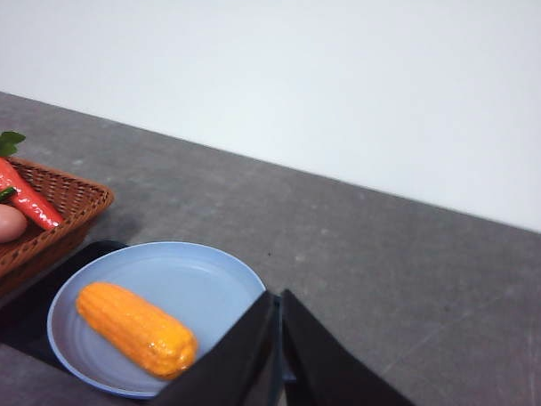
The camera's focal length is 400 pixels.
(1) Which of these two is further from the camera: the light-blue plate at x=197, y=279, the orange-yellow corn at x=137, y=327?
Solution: the light-blue plate
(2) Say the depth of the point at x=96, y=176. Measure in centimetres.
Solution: ~65.5 cm
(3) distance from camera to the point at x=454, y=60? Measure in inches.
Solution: ~24.8 in
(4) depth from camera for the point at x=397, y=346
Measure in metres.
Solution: ~0.418 m
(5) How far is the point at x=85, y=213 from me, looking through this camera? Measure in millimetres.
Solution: ~445 mm
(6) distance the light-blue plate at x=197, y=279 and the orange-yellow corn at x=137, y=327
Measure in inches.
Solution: ~4.9 in
